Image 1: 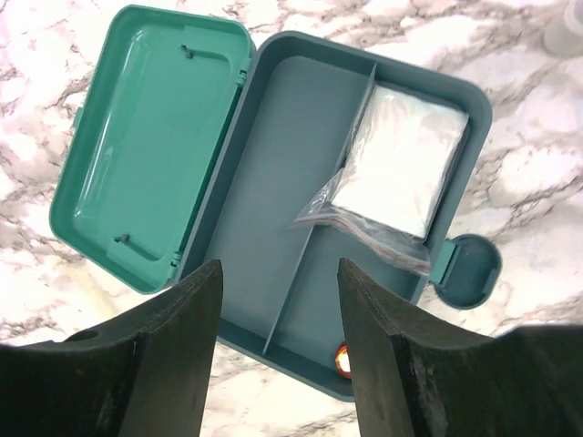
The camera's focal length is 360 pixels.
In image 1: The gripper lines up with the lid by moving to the right.
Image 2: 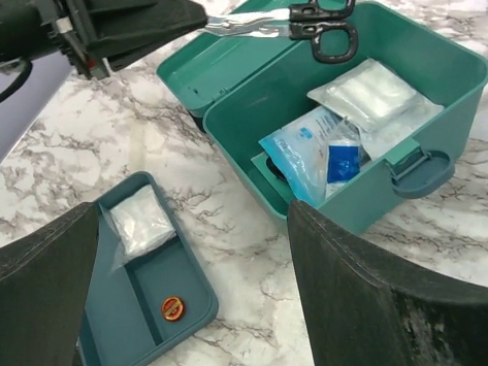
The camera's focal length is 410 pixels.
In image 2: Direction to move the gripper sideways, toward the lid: left.
